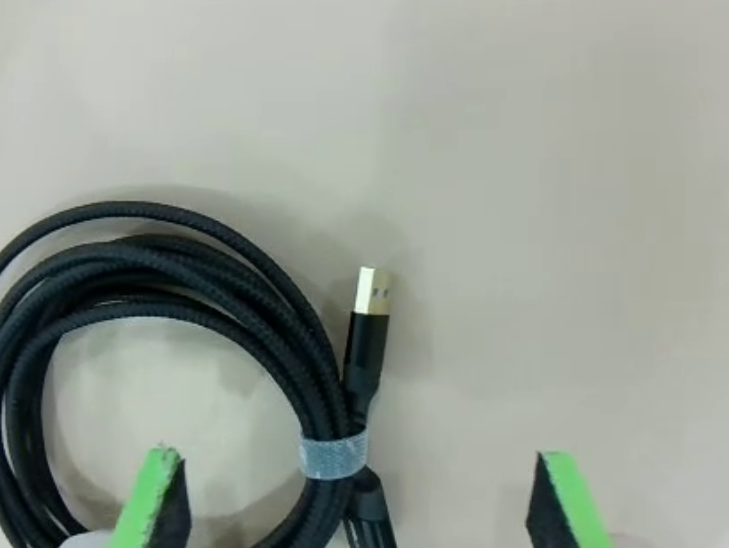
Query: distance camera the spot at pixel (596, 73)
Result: 164 mm.
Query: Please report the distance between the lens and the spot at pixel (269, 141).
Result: 168 mm.
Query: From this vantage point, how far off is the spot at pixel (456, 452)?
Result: 186 mm.
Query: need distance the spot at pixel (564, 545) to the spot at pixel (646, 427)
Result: 94 mm.
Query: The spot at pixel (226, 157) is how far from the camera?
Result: 169 mm.
